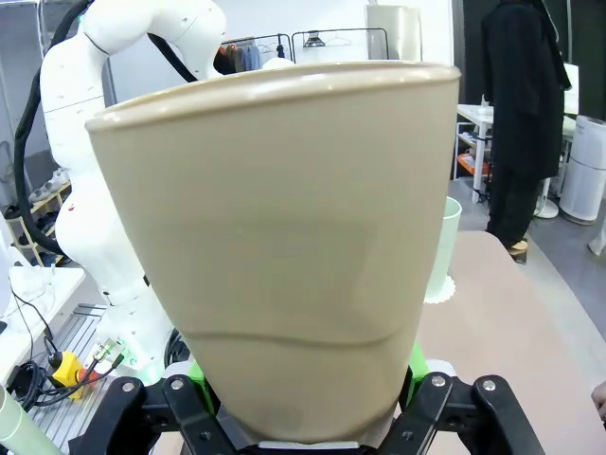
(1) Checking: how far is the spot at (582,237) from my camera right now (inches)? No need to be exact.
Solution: 81in
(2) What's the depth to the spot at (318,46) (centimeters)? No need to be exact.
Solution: 326cm
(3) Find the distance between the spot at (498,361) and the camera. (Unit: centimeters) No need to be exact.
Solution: 42cm
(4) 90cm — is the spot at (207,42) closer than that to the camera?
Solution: Yep
